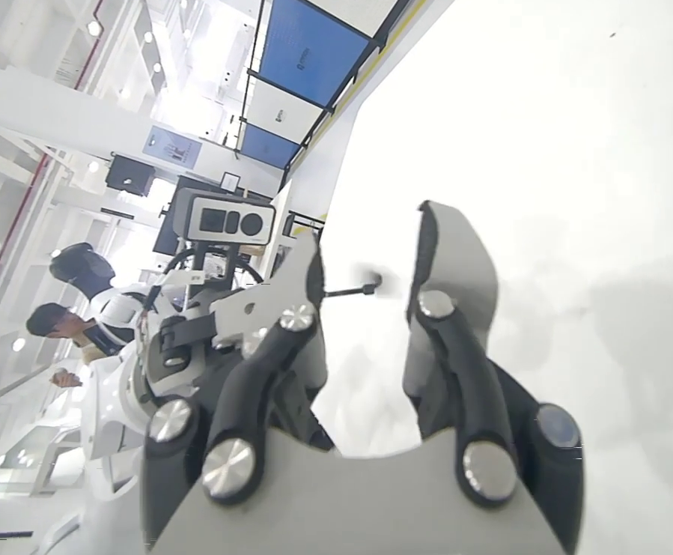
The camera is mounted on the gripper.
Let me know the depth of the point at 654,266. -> 14.4 centimetres
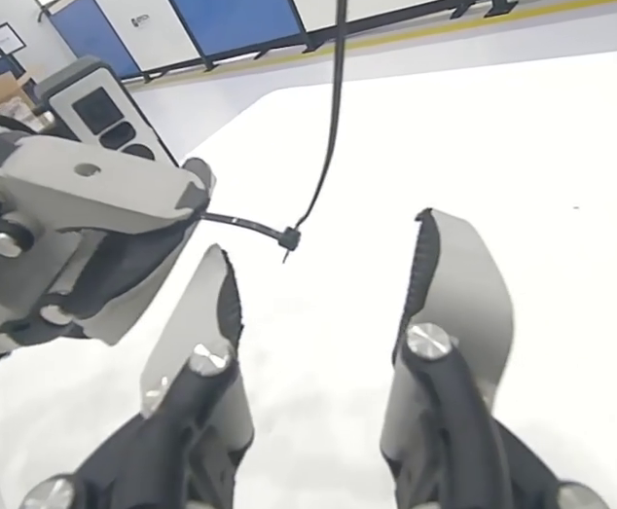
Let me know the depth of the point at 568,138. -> 33.3 centimetres
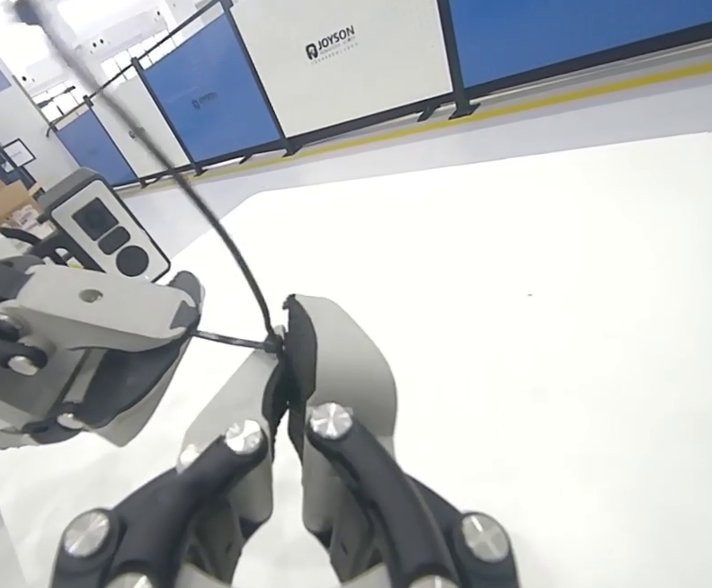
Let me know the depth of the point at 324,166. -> 258.9 centimetres
